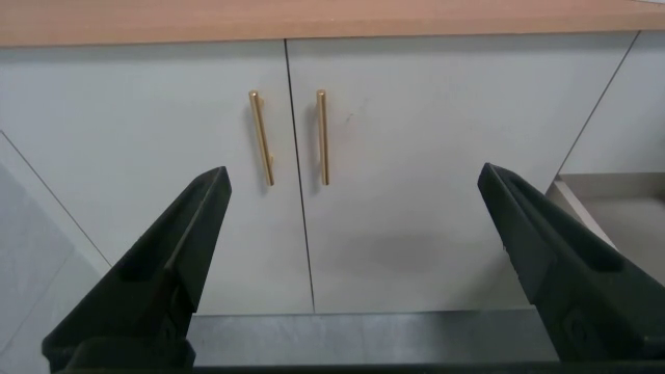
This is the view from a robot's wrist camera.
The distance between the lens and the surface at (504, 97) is 423 millimetres.
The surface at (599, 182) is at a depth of 646 millimetres.
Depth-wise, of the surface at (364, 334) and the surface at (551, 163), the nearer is the surface at (551, 163).
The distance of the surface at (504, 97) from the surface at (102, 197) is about 590 millimetres.
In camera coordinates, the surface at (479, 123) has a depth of 448 millimetres.
